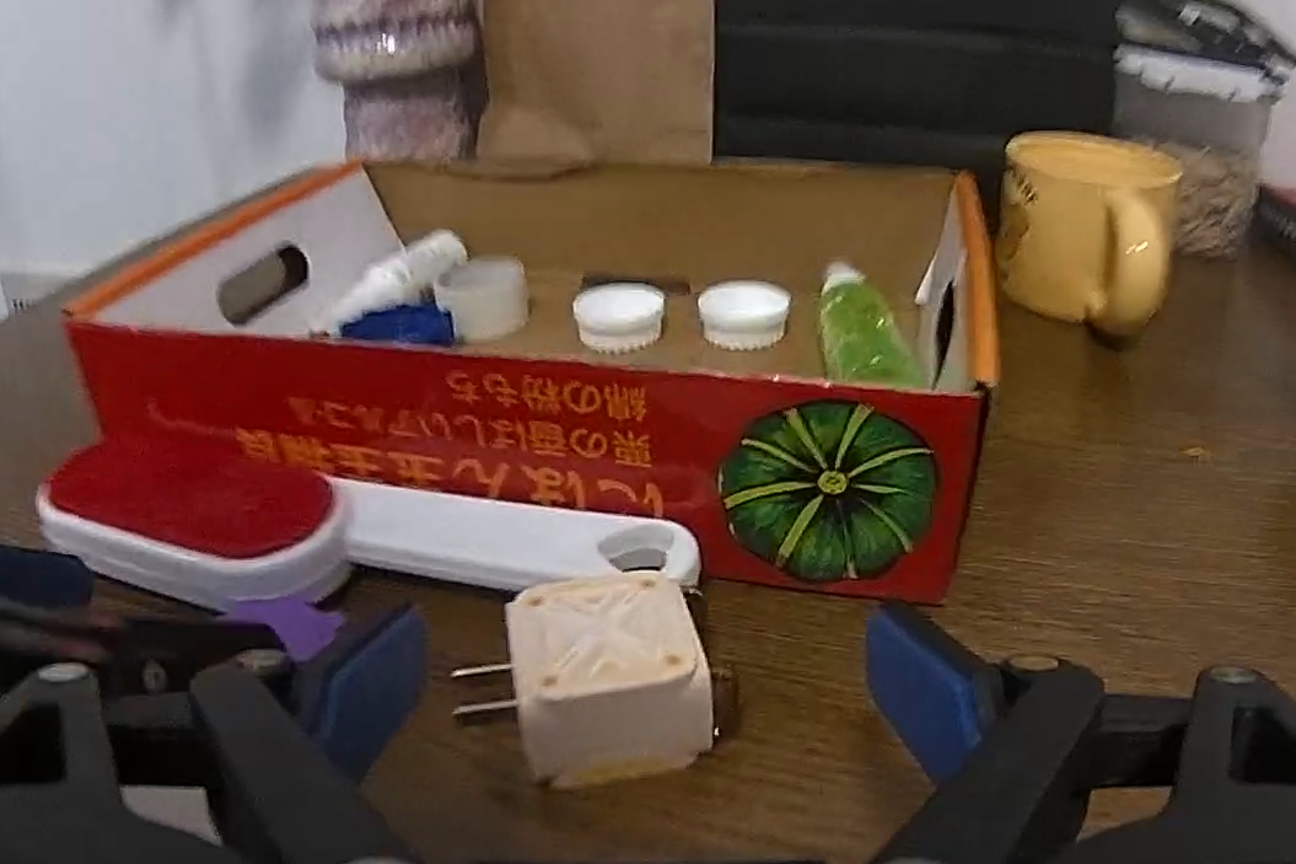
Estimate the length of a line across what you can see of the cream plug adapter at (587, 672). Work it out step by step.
Physical size ≈ 5.0 cm
Edge pixels: (572, 578), (606, 781)
Size in the image = √((606 − 572)² + (781 − 578)²) = 206 px
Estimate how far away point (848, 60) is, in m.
0.534
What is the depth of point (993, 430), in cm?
33.9
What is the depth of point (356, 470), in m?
0.288
